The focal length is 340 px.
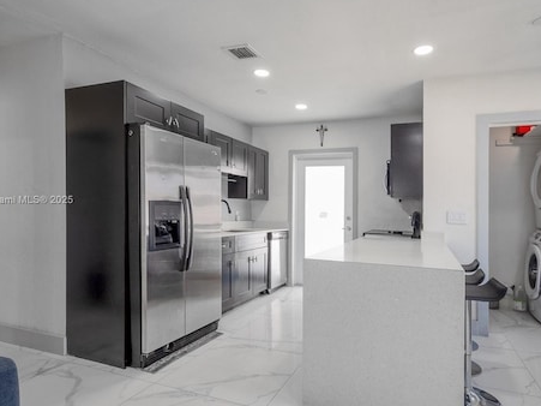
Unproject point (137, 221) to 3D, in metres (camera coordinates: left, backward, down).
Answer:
(0.98, -2.69, 0.14)

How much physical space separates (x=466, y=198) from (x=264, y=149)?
3294 mm

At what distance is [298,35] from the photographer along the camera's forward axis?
8.75ft

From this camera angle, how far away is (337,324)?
1951mm

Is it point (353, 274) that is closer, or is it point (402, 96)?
point (353, 274)

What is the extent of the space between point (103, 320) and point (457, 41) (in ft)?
11.6

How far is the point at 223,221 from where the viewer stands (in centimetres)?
510

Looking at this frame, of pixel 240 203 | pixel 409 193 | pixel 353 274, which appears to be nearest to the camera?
pixel 353 274

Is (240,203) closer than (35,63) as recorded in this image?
No

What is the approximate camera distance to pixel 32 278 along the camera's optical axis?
313 cm

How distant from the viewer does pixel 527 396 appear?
7.02 feet

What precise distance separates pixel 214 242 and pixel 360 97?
2.47m

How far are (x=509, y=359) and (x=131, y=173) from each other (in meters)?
3.39

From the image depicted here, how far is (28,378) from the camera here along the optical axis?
261 cm

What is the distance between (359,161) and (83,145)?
3.61 m

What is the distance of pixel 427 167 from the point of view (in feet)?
11.2

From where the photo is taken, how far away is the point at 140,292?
8.86 feet

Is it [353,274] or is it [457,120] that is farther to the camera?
[457,120]

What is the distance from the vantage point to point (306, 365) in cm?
204

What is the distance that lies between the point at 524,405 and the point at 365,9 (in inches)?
109

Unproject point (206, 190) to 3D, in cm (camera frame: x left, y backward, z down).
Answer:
(58, -331, -12)

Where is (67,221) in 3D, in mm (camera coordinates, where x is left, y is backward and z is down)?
(1631, -2973, 150)

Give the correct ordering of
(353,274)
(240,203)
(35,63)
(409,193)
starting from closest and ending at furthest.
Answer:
1. (353,274)
2. (35,63)
3. (409,193)
4. (240,203)
